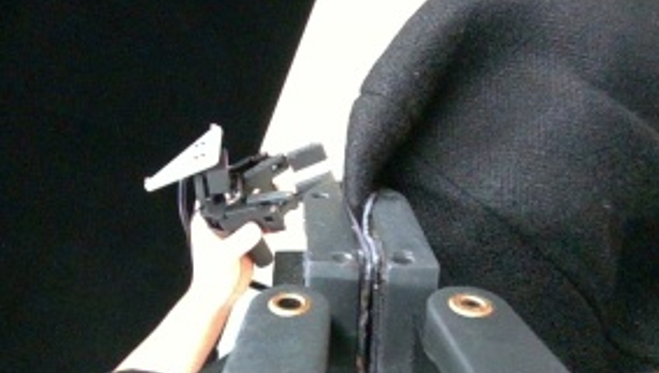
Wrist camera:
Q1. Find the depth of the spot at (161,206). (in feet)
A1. 4.3 ft.

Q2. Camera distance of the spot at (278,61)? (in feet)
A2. 4.5 ft.

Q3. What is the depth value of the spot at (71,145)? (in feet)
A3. 3.8 ft.

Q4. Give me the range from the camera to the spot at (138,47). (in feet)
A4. 3.8 ft.

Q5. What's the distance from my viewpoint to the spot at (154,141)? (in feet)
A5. 4.1 ft.

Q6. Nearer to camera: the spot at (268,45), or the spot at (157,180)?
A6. The spot at (157,180).

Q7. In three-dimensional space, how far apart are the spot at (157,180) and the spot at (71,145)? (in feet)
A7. 2.7 ft.

